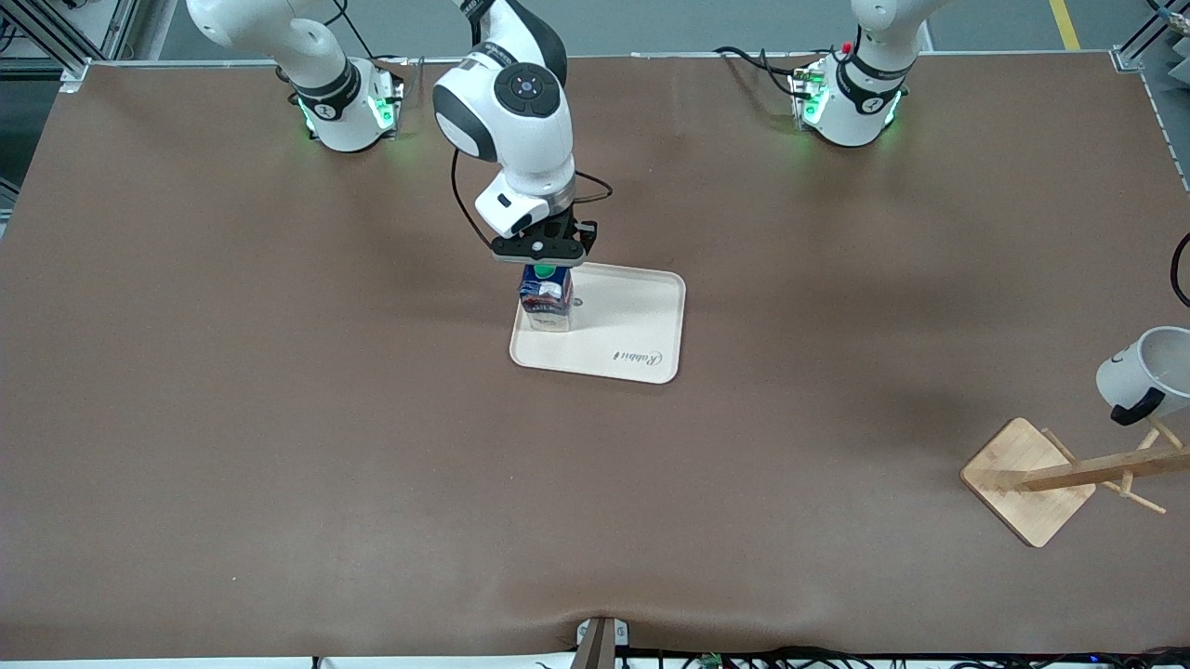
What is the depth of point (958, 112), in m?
1.294
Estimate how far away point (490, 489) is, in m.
1.041
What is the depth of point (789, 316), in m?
1.133
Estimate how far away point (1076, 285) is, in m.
1.150
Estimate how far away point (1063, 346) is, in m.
1.108
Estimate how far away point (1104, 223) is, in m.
1.198
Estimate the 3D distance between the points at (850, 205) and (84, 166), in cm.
157.9
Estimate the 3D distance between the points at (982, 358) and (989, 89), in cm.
62.5
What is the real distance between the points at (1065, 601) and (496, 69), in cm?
113.5
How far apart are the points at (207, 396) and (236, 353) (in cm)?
8.9
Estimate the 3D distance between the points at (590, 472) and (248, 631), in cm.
59.3
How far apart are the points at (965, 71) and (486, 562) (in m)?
1.400
